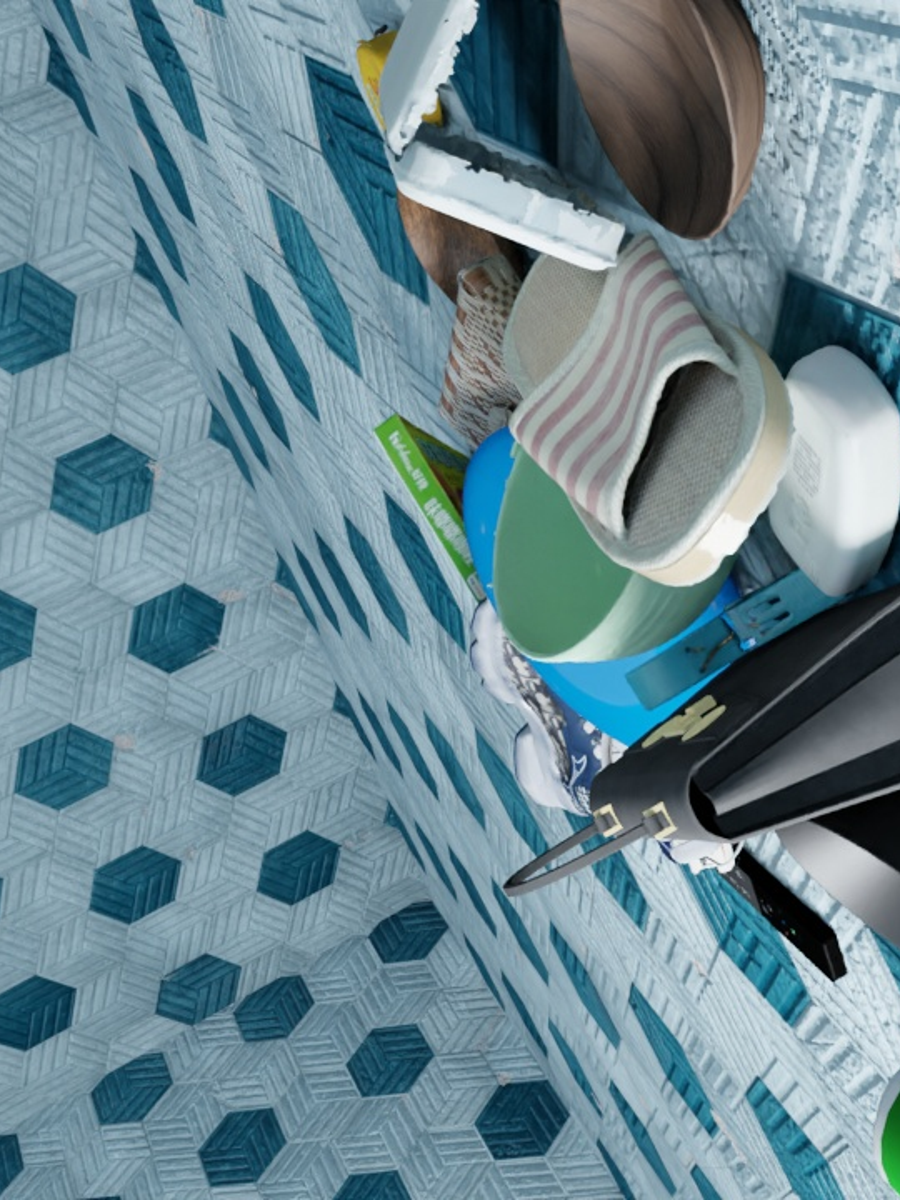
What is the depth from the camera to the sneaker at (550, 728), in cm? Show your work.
Opposite edges: (470, 623), (603, 768)
Real span across the view ≈ 13.3 cm
Span in pixels = √((603 − 470)² + (768 − 623)²) = 197 px
Focal length ≈ 1530 px
Depth = focal length × real span ÷ span in pixels = 1530 × 13.3 ÷ 197 = 103.3 cm
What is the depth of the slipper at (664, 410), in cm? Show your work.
Opposite edges: (521, 287), (756, 522)
Real span across the view ≈ 14.0 cm
Span in pixels = √((756 − 521)² + (522 − 287)²) = 332 px
Depth = focal length × real span ÷ span in pixels = 1530 × 14.0 ÷ 332 = 64.5 cm
